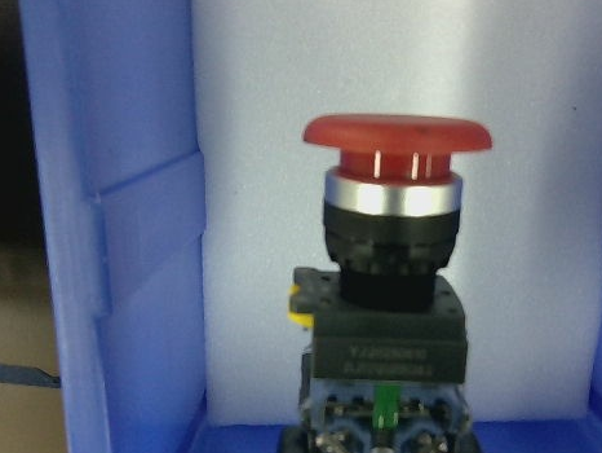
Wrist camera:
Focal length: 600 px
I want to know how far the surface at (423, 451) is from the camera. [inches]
5.1 inches.
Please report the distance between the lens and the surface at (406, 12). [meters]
0.237 meters.
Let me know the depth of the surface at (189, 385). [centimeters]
24.3 centimeters.
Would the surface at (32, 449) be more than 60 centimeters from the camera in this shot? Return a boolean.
False
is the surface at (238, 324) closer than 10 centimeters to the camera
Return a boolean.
False
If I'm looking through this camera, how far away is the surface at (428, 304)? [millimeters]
128 millimeters.
